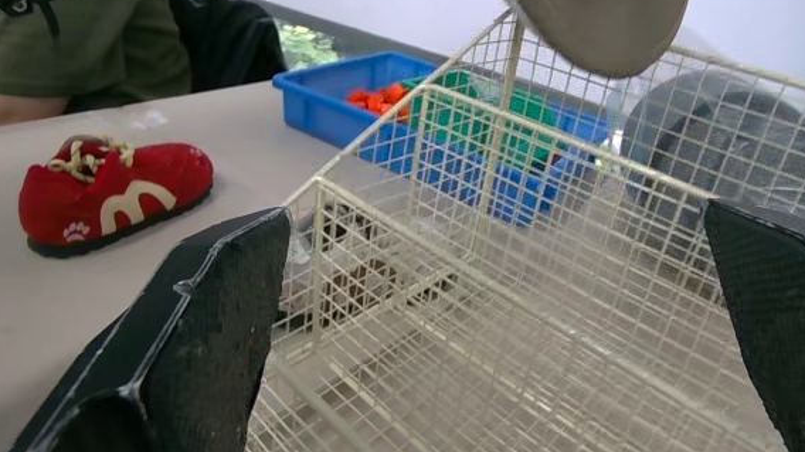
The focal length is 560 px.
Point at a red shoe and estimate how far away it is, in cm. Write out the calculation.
Location: (105, 189)
Endpoints: (92, 138), (132, 233)
Apparent span = sqrt((132 - 92)^2 + (233 - 138)^2) = 103 px
Real span ≈ 8.0 cm
Distance = focal length * real span / apparent span = 560 * 8.0 / 103 = 43.5 cm
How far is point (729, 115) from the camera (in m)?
0.429
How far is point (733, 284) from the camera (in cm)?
9.1
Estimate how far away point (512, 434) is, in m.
0.307
